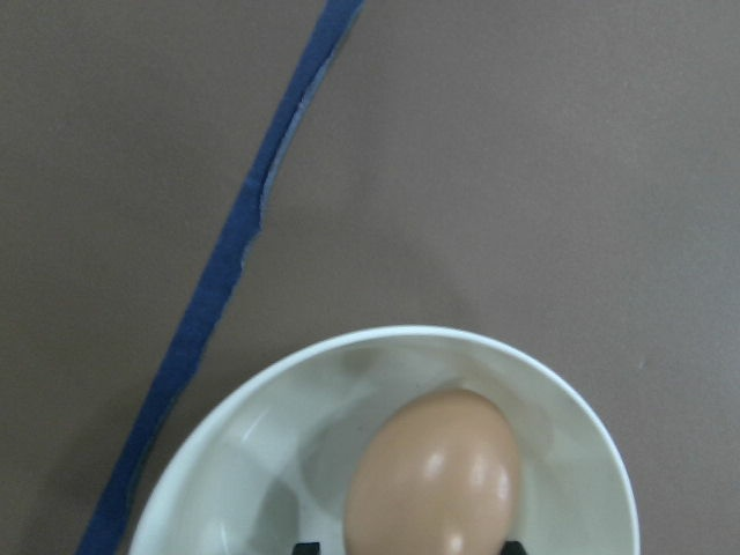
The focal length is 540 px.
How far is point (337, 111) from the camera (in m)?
0.163
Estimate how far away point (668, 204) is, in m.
0.188
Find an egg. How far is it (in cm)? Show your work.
Location: (435, 480)
Endpoints: (355, 472), (519, 472)
Apparent span = 519 - 355 = 164 px
Actual span ≈ 4.7 cm
Distance from the camera = focal length · actual span / apparent span = 540 · 4.7 / 164 = 15.5 cm
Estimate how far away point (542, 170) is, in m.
0.178
